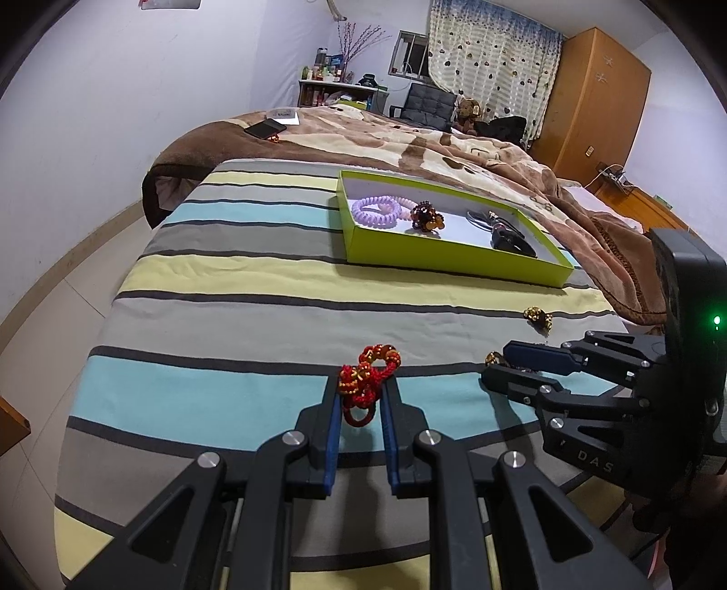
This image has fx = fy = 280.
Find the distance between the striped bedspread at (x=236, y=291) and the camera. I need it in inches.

approx. 7 inches

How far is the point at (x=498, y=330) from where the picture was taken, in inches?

approx. 8 inches

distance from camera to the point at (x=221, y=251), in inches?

approx. 8 inches

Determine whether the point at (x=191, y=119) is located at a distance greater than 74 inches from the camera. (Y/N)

N

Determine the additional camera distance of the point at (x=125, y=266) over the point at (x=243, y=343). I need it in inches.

approx. 28 inches

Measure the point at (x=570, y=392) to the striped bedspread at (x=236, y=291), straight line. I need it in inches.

approx. 9 inches

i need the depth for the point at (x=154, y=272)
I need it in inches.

approx. 7 inches

